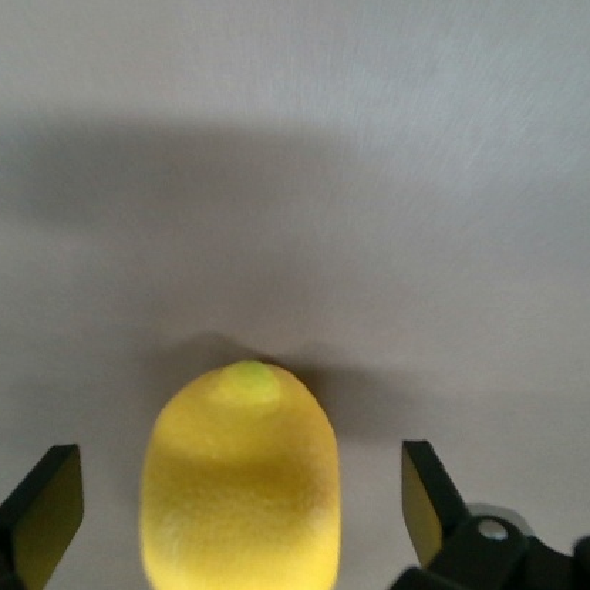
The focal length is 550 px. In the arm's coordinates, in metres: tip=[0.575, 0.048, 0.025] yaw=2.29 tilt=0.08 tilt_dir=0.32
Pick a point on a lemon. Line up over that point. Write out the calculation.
Lemon: pixel (240, 485)
Where the gripper would land: (241, 452)
Error right in the picture ≈ 0.002 m
Error up in the picture ≈ 0.007 m (as if seen from straight overhead; perspective puts the point's pixel below the landing spot)
Picture right, in the arm's axes = (cos(yaw), sin(yaw)) = (cos(2.29), sin(2.29)) = (-0.659, 0.752)
Picture up, in the arm's axes = (-sin(yaw), cos(yaw)) = (-0.752, -0.659)
Move = error right * picture right + error up * picture up = 0.002 * (-0.659, 0.752) + 0.007 * (-0.752, -0.659) = (-0.007, -0.003) m
Goal = tip + move = (0.575, 0.048) + (-0.007, -0.003) = (0.568, 0.045) m
Length of the move = sqrt((-0.007)^2 + (-0.003)^2) = 0.008 m
Lined up before moving (within 0.02 m)? 0.008 < 0.02, so yes
